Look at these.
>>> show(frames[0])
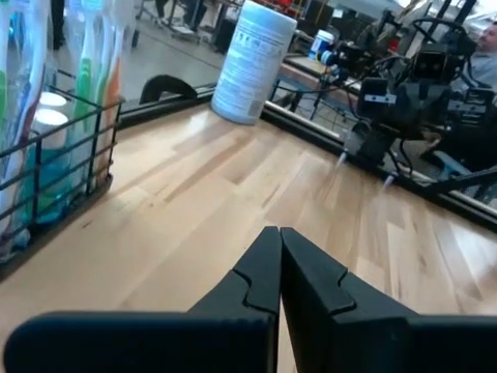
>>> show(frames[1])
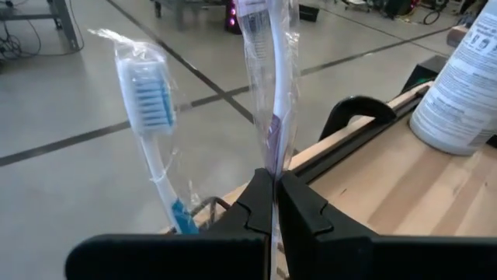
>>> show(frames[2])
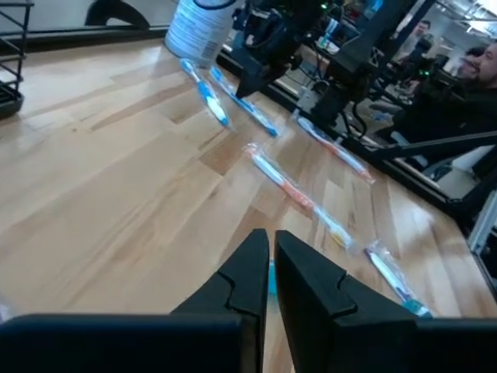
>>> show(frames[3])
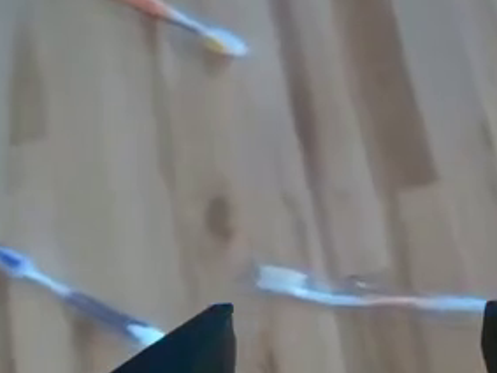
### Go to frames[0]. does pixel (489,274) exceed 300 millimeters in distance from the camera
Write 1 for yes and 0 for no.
1

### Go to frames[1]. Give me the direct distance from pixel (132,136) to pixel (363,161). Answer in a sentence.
The distance is about 1498 millimeters.

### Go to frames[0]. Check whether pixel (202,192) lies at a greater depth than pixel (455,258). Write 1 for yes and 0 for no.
0

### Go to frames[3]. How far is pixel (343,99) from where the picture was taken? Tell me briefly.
408 millimeters, roughly.

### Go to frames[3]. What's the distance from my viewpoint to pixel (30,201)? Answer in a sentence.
Pixel (30,201) sits about 433 millimeters away.

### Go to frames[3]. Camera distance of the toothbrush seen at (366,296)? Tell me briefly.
Approximately 364 millimeters.

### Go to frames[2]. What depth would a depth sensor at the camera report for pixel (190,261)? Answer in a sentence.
The depth is 284 millimeters.

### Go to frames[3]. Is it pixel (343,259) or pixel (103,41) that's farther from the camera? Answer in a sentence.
The more distant is pixel (103,41).

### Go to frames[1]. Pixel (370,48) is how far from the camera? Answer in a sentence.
Its depth is about 3407 millimeters.

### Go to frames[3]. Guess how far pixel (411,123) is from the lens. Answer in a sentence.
It's about 392 millimeters away.

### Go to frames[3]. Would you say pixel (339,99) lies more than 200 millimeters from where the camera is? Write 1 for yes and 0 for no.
1

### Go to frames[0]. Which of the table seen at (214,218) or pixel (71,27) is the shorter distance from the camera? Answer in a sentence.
That would be pixel (71,27).

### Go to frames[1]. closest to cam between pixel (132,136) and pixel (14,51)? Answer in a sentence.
Pixel (132,136) sits closer.

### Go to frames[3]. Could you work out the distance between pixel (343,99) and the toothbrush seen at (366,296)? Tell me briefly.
Looks like 141 millimeters.

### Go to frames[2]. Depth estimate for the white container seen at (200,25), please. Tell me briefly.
Depth: 603 millimeters.

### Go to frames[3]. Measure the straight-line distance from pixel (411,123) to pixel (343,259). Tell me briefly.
Roughly 107 millimeters.

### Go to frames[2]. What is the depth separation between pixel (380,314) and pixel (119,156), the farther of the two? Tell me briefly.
Looks like 279 millimeters.

